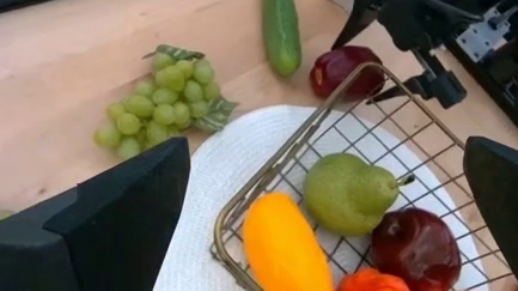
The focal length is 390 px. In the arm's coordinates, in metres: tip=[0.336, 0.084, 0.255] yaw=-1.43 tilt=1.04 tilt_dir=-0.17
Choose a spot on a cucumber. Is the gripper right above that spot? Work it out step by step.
Cucumber: pixel (281, 20)
Spot straight below the gripper: (149, 284)
Offset right in the image ~ 0.088 m
Offset up in the image ~ 0.284 m
Image right, in the arm's axes = (cos(yaw), sin(yaw)) = (cos(-1.43), sin(-1.43)) = (0.140, -0.990)
Image up, in the arm's axes = (-sin(yaw), cos(yaw)) = (0.990, 0.140)
Move = offset right * image right + offset up * image up = 0.088 * (0.140, -0.990) + 0.284 * (0.990, 0.140) = (0.293, -0.047) m
Target = tip + move = (0.336, 0.084) + (0.293, -0.047) = (0.629, 0.037) m
Distance to move = sqrt(0.293**2 + (-0.047)**2) = 0.297 m
Lined up (within 0.02 m)? 0.297 >= 0.02, so no
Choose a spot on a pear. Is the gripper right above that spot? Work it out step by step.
Pear: pixel (347, 193)
Spot straight below the gripper: (149, 284)
Offset right in the image ~ 0.144 m
Offset up in the image ~ 0.075 m
Image right, in the arm's axes = (cos(yaw), sin(yaw)) = (cos(-1.43), sin(-1.43)) = (0.140, -0.990)
Image up, in the arm's axes = (-sin(yaw), cos(yaw)) = (0.990, 0.140)
Move = offset right * image right + offset up * image up = 0.144 * (0.140, -0.990) + 0.075 * (0.990, 0.140) = (0.094, -0.132) m
Target = tip + move = (0.336, 0.084) + (0.094, -0.132) = (0.430, -0.048) m
Distance to move = sqrt(0.094**2 + (-0.132)**2) = 0.162 m
Lined up (within 0.02 m)? 0.162 >= 0.02, so no
